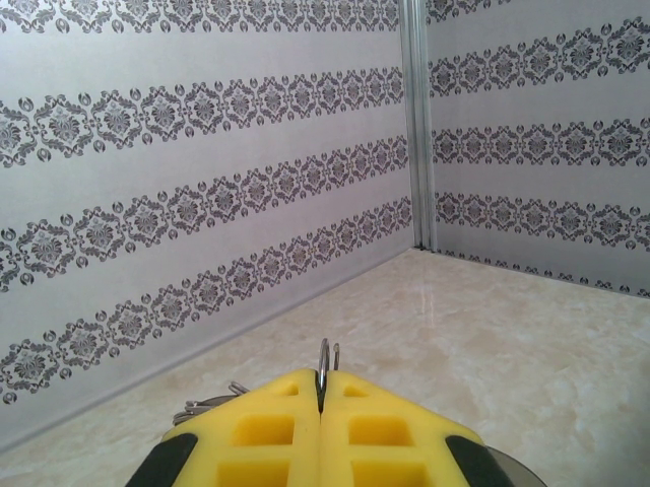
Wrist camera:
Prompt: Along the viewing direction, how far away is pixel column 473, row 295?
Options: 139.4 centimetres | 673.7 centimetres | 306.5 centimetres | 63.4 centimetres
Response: 63.4 centimetres

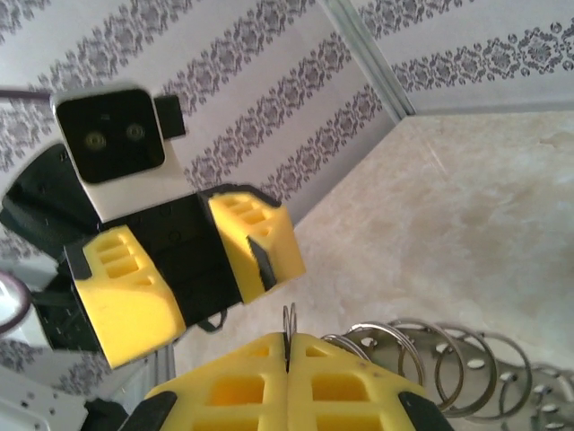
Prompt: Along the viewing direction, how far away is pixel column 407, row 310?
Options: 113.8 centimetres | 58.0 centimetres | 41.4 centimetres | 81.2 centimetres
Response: 41.4 centimetres

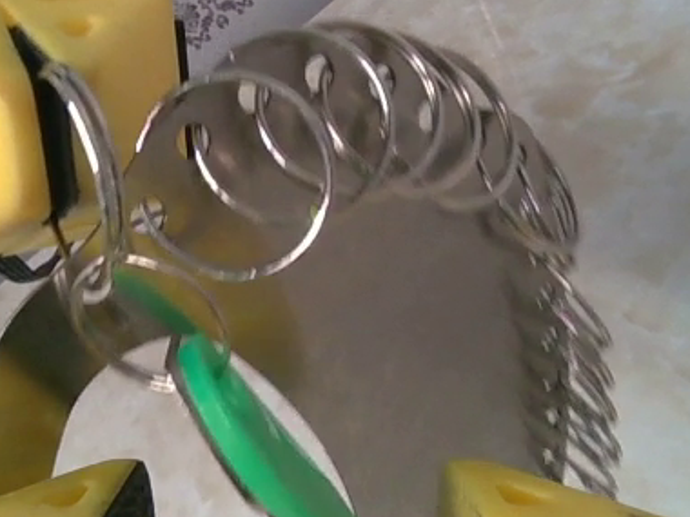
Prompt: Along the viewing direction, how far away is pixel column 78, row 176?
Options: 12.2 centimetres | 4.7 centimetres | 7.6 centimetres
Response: 7.6 centimetres

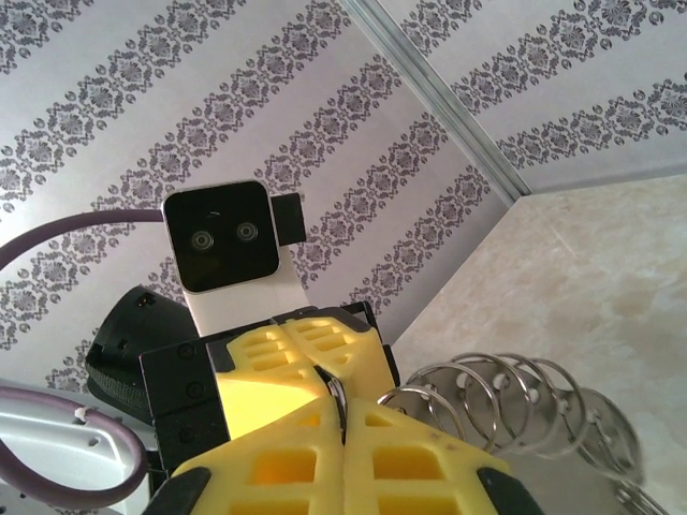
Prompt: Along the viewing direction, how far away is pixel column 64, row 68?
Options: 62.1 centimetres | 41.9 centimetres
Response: 62.1 centimetres

